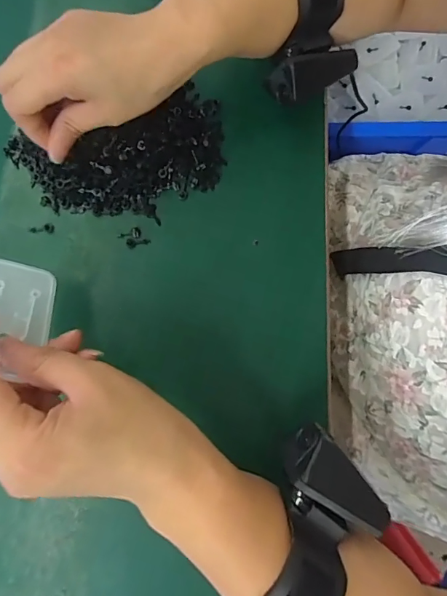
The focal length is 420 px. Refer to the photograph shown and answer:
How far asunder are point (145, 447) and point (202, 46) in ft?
0.71

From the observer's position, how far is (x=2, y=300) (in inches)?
9.44

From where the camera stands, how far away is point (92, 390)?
0.21 meters

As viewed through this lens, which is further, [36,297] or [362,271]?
[362,271]

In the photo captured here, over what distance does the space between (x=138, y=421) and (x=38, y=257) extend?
0.514 feet

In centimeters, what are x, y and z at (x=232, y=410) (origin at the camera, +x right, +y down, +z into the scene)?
(0.4, 6.8, 29.9)

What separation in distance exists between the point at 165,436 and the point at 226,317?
0.407 ft

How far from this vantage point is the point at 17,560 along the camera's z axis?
0.29 metres

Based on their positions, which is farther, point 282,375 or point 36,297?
point 282,375

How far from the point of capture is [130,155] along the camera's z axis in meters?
0.30

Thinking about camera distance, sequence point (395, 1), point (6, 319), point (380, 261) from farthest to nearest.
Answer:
point (380, 261), point (395, 1), point (6, 319)

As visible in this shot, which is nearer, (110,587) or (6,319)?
(6,319)

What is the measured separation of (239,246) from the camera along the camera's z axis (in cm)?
33.2

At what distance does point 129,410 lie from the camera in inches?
8.23

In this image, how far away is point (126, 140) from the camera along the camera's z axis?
30.1 centimetres

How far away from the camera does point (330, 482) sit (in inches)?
9.83

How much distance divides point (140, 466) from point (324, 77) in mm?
267

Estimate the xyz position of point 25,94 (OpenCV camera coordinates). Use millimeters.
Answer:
(-116, -120, 223)

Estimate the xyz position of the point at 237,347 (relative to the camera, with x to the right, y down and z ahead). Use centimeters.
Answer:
(0.9, 3.1, 32.0)

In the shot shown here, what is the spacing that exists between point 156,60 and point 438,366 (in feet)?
0.94

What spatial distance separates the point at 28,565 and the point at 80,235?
209mm

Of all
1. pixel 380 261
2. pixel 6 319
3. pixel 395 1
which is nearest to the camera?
pixel 6 319

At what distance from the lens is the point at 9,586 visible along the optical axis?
0.29 m
